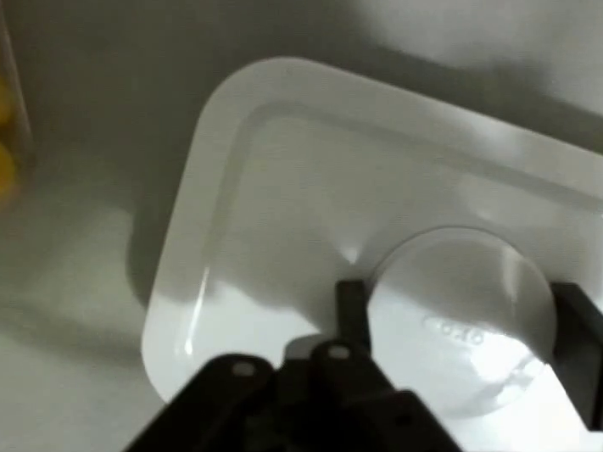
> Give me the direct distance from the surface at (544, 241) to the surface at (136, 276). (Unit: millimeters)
130 mm
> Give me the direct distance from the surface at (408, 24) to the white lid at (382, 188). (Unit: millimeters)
48 mm
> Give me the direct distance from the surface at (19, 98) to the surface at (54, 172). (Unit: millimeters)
23 mm
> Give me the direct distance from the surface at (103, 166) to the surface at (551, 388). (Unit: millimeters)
159 mm
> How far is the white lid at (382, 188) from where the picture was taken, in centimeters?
18.9 cm
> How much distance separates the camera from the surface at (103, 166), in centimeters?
19.3 cm
